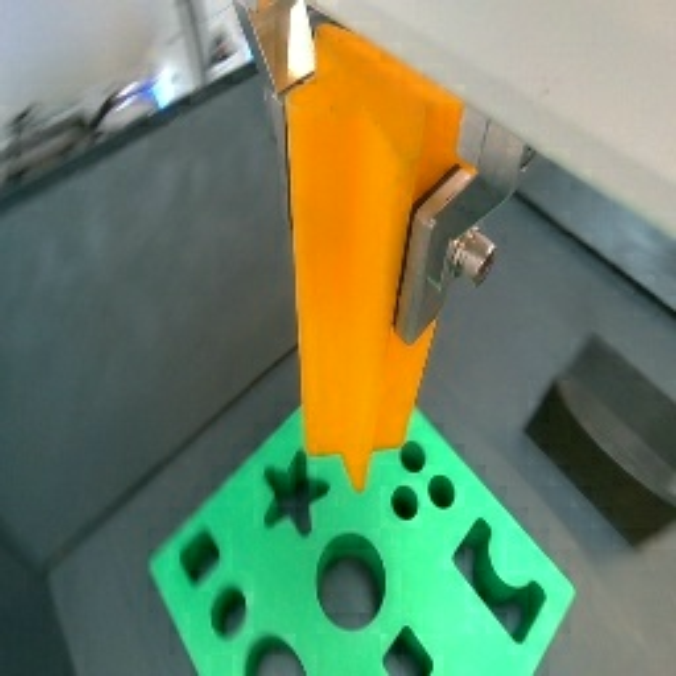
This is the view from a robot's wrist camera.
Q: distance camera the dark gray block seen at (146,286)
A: From the look of it, the dark gray block seen at (146,286) is 0.384 m from the camera.
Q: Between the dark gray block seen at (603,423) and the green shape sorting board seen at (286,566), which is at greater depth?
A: Comparing the green shape sorting board seen at (286,566) and the dark gray block seen at (603,423), the more distant object is the dark gray block.
